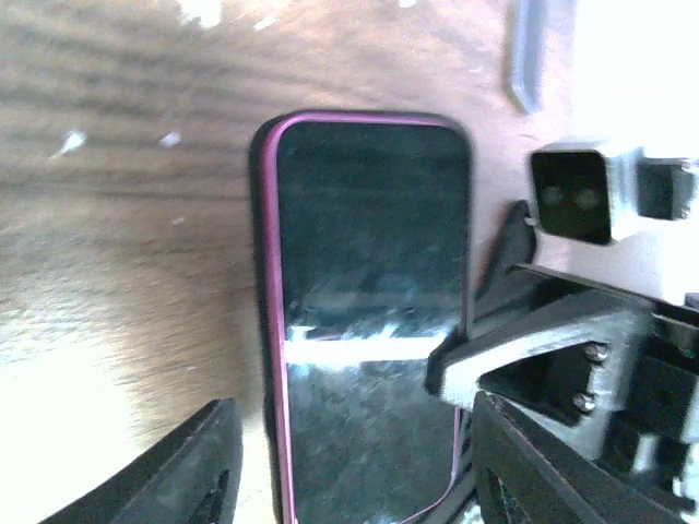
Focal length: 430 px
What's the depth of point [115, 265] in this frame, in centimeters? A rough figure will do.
About 15 cm.
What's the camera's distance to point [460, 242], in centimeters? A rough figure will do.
About 15 cm.
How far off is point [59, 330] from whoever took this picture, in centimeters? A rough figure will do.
About 13 cm.
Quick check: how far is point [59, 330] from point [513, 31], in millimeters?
About 453 mm.
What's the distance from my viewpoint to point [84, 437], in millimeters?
About 141 mm.
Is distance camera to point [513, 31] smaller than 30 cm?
No.
